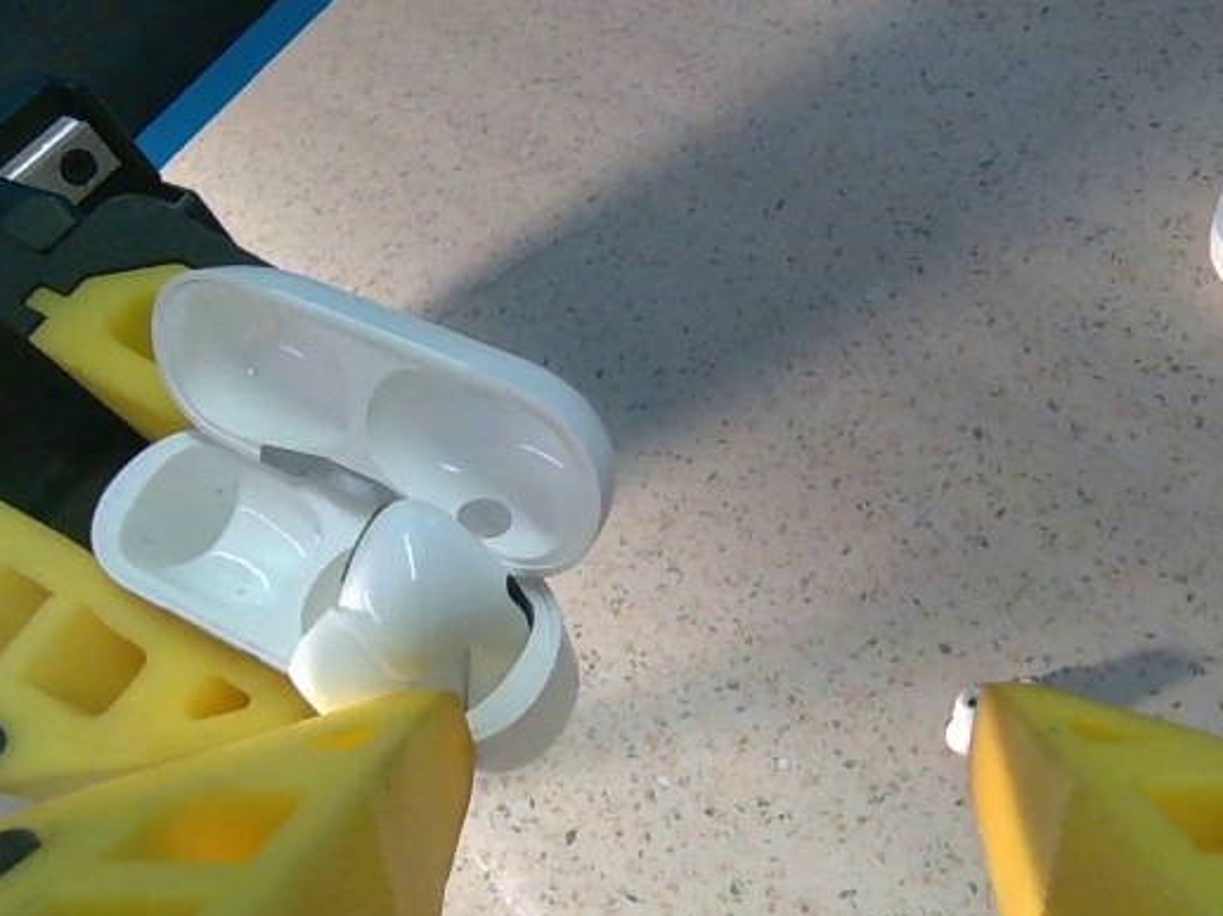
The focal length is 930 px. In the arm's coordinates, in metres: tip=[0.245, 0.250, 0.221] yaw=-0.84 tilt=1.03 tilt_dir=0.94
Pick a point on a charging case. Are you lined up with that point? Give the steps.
Charging case: pixel (282, 365)
Spot straight below the gripper: (952, 864)
Error right in the picture ≈ -0.043 m
Error up in the picture ≈ 0.039 m
Picture right, in the arm's axes = (cos(yaw), sin(yaw)) = (cos(-0.84), sin(-0.84)) = (0.667, -0.745)
Picture up, in the arm's axes = (-sin(yaw), cos(yaw)) = (0.745, 0.667)
Move = error right * picture right + error up * picture up = -0.043 * (0.667, -0.745) + 0.039 * (0.745, 0.667) = (0.000, 0.058) m
Goal = tip + move = (0.245, 0.250) + (0.000, 0.058) = (0.245, 0.308) m
Distance to move = sqrt(0.000^2 + 0.058^2) = 0.058 m
Lined up (within 0.02 m)? 0.058 >= 0.02, so no
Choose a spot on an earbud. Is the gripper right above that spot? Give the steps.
Earbud: pixel (424, 614)
Spot straight below the gripper: (952, 864)
Error right in the picture ≈ -0.029 m
Error up in the picture ≈ 0.013 m
Picture right, in the arm's axes = (cos(yaw), sin(yaw)) = (cos(-0.84), sin(-0.84)) = (0.667, -0.745)
Picture up, in the arm's axes = (-sin(yaw), cos(yaw)) = (0.745, 0.667)
Move = error right * picture right + error up * picture up = -0.029 * (0.667, -0.745) + 0.013 * (0.745, 0.667) = (-0.010, 0.030) m
Goal = tip + move = (0.245, 0.250) + (-0.010, 0.030) = (0.235, 0.280) m
Distance to move = sqrt((-0.010)^2 + 0.030^2) = 0.032 m
Lined up (within 0.02 m)? 0.032 >= 0.02, so no
